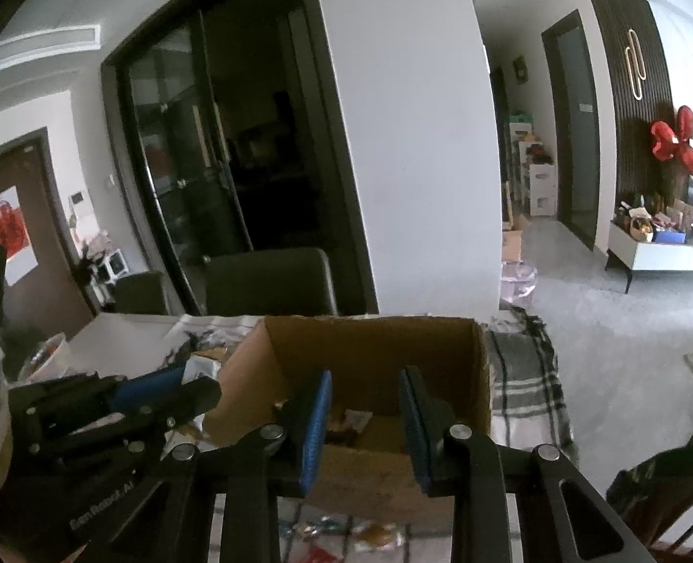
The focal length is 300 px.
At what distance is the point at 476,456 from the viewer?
6.2cm

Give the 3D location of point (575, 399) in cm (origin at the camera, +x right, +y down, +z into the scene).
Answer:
(96.2, 49.3, 92.4)

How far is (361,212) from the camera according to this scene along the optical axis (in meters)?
1.243

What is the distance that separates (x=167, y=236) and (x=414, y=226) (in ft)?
5.110

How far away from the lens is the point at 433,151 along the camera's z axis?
1047 mm

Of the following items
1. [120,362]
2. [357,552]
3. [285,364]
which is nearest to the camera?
[357,552]

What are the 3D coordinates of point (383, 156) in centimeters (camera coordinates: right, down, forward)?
(14.2, -49.4, 110.4)

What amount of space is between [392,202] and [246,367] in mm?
1032

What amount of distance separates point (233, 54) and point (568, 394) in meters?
2.260

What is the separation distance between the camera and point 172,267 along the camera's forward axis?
1.831m

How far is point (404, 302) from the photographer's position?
141.1cm

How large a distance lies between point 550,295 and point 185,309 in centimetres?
249.4

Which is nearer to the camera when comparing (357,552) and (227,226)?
(357,552)

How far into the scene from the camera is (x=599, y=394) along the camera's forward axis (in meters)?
0.887

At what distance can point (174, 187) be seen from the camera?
155.8cm

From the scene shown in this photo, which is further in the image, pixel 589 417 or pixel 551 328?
pixel 551 328

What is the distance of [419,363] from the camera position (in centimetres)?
28.6

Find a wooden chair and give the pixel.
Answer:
(690, 518)
